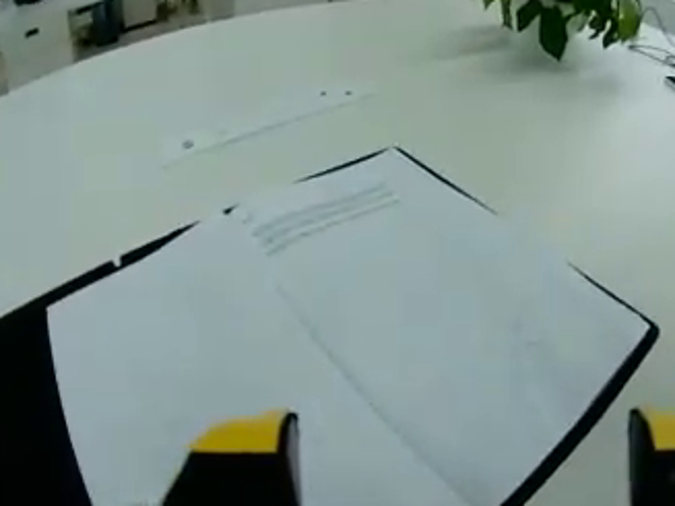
**Question:** What is the distance between the point at (368, 255) and the point at (120, 281), measured point to point?
A: 7.3 cm
B: 20.4 cm
C: 12.2 cm
D: 34.1 cm
**Answer:** B

**Question:** Farther one, the point at (440, 482) or the point at (564, 32)?
A: the point at (440, 482)
B: the point at (564, 32)
**Answer:** B

**Question:** Is the distance from the camera to the point at (230, 407) smaller than the distance from the camera to the point at (349, 168)?
A: No
B: Yes
**Answer:** B

**Question:** What's the range from the camera to the point at (368, 255)?
A: 18.1 cm
B: 32.7 cm
**Answer:** B

**Question:** the depth at the point at (120, 281)?
A: 32.3 cm
B: 61.9 cm
C: 118.5 cm
D: 227.0 cm
**Answer:** A

**Question:** Give me the range from the camera to the point at (164, 302).
A: 30.6 cm
B: 45.6 cm
C: 20.6 cm
**Answer:** A

**Question:** What distance is there between the point at (349, 168) and the point at (564, 32)?
A: 8.9 cm
B: 28.9 cm
C: 52.0 cm
D: 16.0 cm
**Answer:** C

